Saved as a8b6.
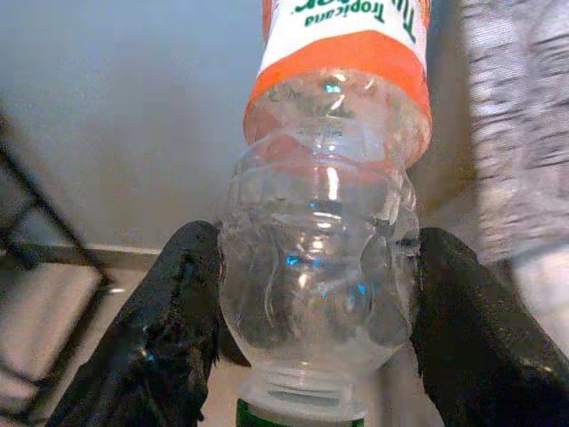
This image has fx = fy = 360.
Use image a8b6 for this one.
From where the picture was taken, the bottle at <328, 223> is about 7.6 centimeters away.
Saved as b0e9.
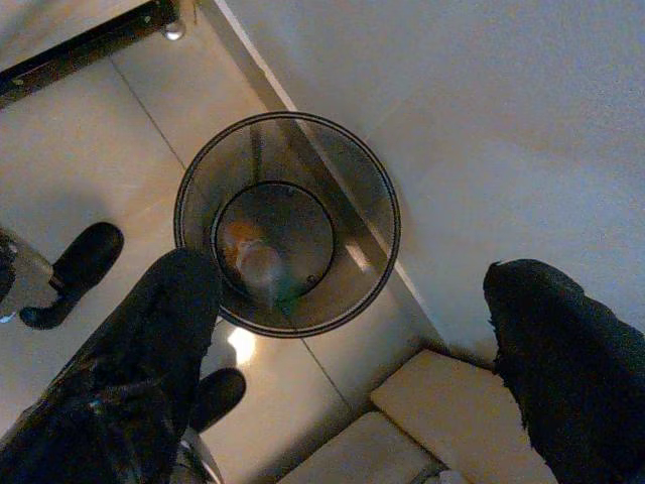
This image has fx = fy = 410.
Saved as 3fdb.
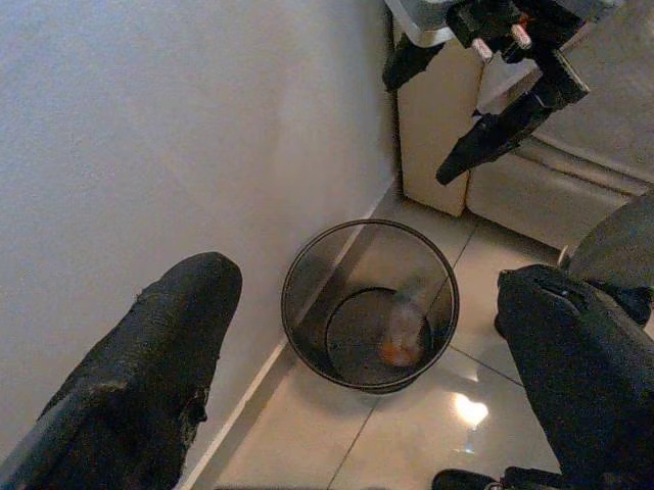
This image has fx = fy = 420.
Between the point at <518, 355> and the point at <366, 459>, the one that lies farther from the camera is the point at <366, 459>.
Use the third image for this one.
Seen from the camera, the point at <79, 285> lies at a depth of 33.5 centimeters.
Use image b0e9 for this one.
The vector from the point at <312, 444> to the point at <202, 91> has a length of 59.8 centimeters.
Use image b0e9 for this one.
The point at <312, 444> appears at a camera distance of 65.0 centimeters.
